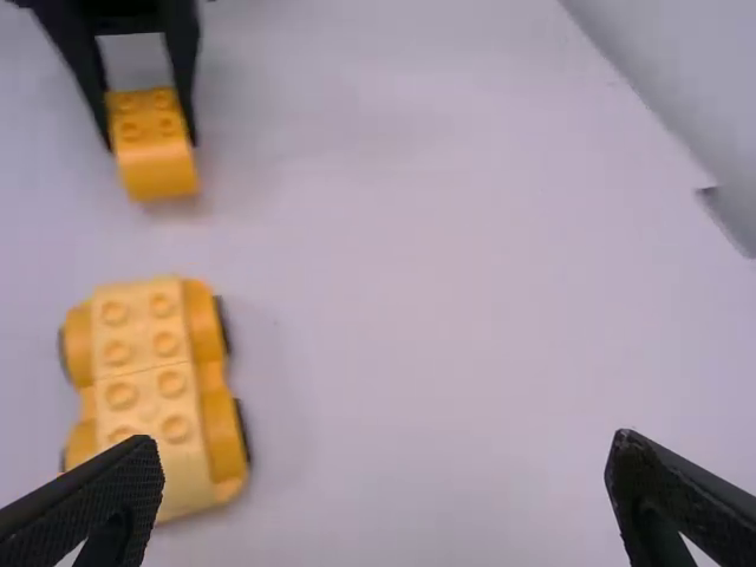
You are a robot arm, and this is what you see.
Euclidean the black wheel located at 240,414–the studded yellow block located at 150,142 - 5.2 inches
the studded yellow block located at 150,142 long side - 2.1 inches
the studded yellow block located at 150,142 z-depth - 8.5 inches
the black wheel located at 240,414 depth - 7.5 inches
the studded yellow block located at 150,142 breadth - 1.3 inches
